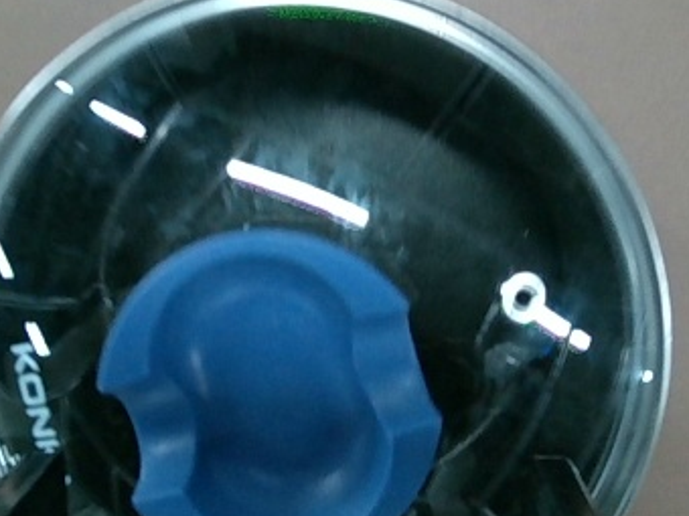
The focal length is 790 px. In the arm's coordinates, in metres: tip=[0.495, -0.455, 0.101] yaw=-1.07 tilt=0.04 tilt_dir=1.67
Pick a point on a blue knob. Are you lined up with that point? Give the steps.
Blue knob: at (268, 401)
Spot straight below the gripper: (301, 471)
Offset right in the image ≈ -0.004 m
Offset up in the image ≈ 0.019 m
Image right, in the arm's axes = (cos(yaw), sin(yaw)) = (cos(-1.07), sin(-1.07)) = (0.480, -0.877)
Image up, in the arm's axes = (-sin(yaw), cos(yaw)) = (0.877, 0.480)
Move = offset right × image right + offset up × image up = -0.004 × (0.480, -0.877) + 0.019 × (0.877, 0.480) = (0.015, 0.013) m
Goal = tip + move = (0.495, -0.455) + (0.015, 0.013) = (0.510, -0.442) m
Length of the move = √(0.015² + 0.013²) = 0.01985 m
Lined up (within 0.02 m)? 0.01985 < 0.02, so yes
